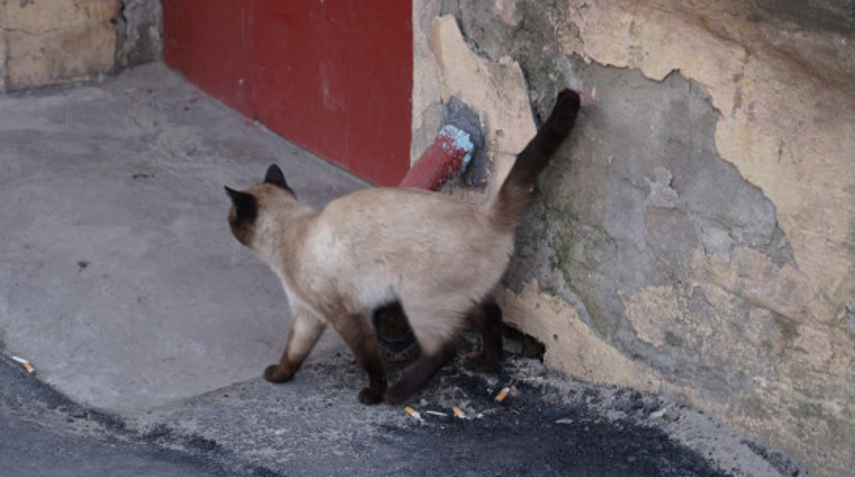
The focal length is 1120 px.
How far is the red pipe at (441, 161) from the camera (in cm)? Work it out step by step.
Endpoints: (464, 130), (418, 188)
True size ≈ 28.5 cm
Apparent size = √((464 − 418)² + (188 − 130)²) = 74 px
Distance = focal length × true size / apparent size = 1120 × 28.5 / 74 = 431.4 cm
